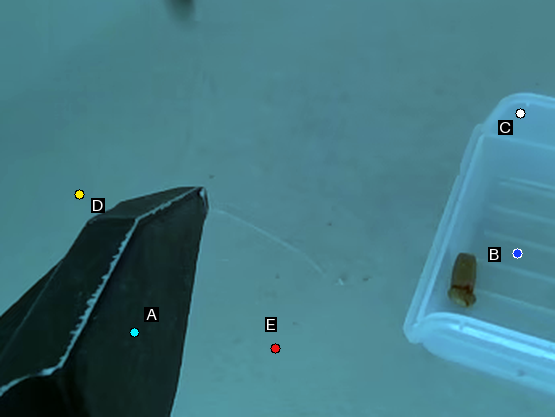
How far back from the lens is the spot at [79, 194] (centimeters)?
Estimated at 31.5 centimetres.
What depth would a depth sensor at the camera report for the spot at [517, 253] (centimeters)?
I'd estimate 25.2 centimetres.
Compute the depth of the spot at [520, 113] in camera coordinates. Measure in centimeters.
24.6 centimetres, roughly.
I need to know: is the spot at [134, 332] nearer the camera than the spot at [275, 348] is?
yes
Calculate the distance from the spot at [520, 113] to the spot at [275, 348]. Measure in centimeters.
Approximately 13.5 centimetres.
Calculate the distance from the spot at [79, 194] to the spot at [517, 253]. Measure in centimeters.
I get 20.3 centimetres.
